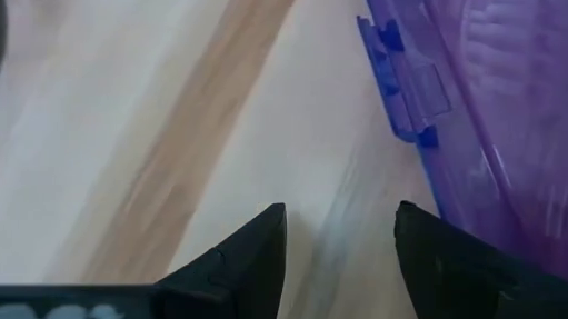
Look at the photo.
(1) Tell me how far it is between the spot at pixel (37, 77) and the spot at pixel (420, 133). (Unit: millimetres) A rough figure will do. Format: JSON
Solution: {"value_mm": 147}
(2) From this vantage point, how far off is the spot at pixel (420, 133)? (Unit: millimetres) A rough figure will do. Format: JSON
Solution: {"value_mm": 110}
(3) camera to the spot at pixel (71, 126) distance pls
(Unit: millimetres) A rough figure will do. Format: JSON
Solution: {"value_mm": 138}
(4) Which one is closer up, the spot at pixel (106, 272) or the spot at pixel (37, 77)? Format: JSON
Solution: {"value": "spot at pixel (106, 272)"}
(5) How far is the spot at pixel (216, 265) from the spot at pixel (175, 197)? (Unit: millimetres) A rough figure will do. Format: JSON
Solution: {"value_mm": 58}
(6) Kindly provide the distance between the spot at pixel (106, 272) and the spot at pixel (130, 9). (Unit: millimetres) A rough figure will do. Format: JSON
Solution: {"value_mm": 98}
